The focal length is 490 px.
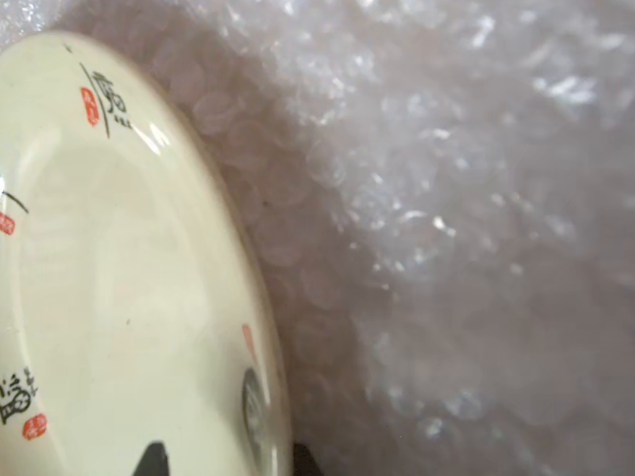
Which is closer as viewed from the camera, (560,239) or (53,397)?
(560,239)

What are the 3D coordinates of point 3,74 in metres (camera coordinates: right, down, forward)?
(-0.081, -0.039, 0.109)

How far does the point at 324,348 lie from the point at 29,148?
0.306 feet

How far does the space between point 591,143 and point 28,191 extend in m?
0.130

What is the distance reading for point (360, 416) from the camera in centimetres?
9.6

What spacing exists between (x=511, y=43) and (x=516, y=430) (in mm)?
53

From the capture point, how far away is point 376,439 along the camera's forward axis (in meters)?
0.095

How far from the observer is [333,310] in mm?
96

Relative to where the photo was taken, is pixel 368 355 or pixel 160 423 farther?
pixel 160 423

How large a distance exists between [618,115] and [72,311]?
0.129m

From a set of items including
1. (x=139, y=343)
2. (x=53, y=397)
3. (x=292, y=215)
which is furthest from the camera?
(x=53, y=397)

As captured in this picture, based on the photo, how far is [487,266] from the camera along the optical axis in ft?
0.264

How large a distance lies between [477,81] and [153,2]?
0.243 ft

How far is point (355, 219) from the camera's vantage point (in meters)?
0.090

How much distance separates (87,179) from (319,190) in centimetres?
6.3

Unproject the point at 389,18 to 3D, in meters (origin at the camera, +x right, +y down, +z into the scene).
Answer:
(0.011, -0.033, 0.080)

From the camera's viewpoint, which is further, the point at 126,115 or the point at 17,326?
the point at 17,326

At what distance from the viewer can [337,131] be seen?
3.46 inches

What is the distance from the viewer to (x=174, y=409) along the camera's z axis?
0.369ft

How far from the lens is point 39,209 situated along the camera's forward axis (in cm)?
12.8

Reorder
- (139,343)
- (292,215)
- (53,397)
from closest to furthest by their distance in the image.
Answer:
(292,215) < (139,343) < (53,397)

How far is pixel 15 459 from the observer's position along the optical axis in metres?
0.145

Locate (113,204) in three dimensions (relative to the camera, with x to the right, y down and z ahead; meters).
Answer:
(-0.050, -0.008, 0.112)
